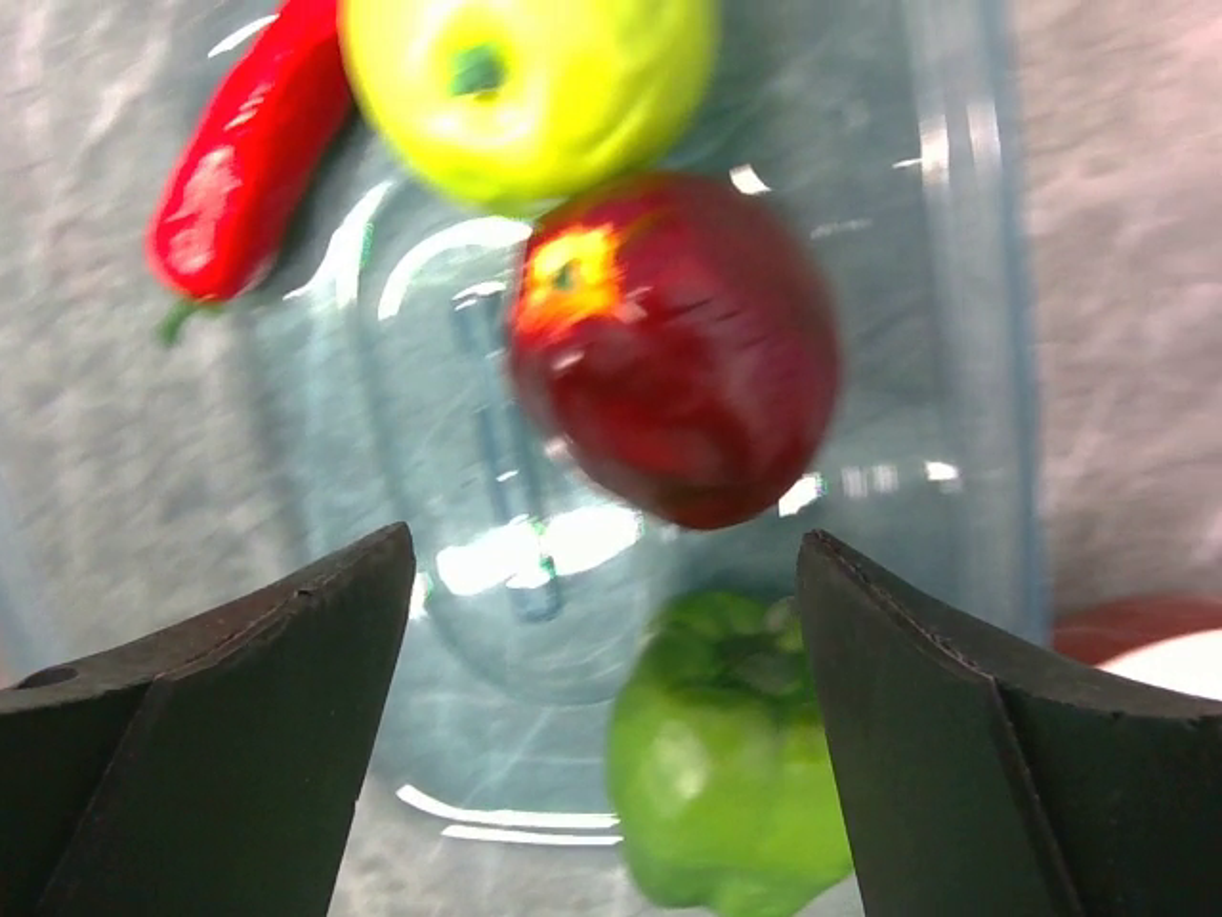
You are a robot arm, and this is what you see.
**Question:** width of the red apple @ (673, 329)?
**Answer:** about 71 millimeters

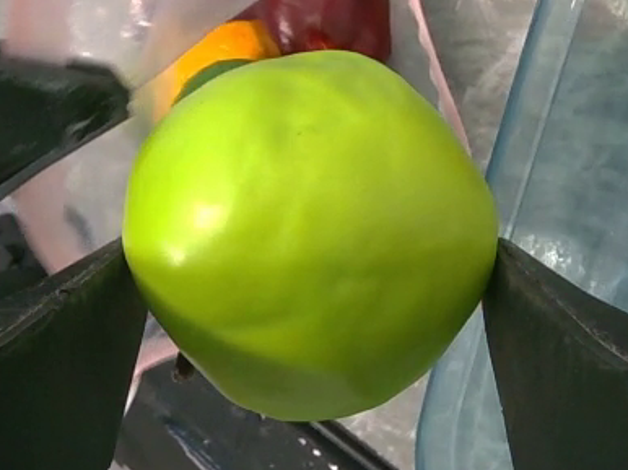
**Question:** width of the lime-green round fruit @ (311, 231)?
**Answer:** about 67 millimeters

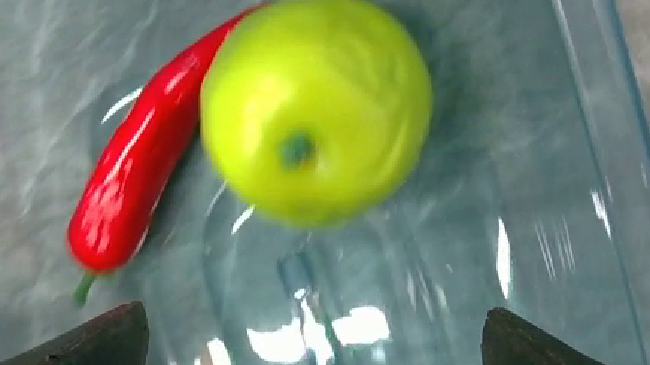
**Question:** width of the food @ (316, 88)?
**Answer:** about 73 millimeters

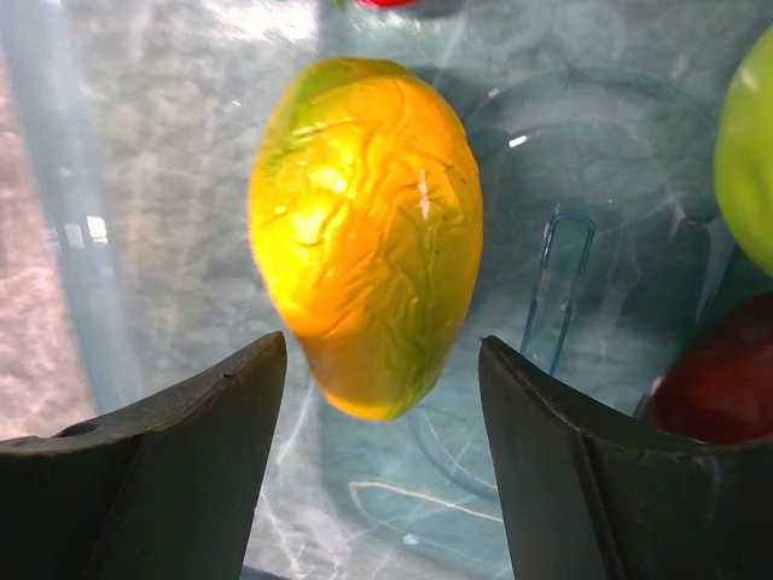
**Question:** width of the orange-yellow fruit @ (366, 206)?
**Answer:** about 60 millimeters

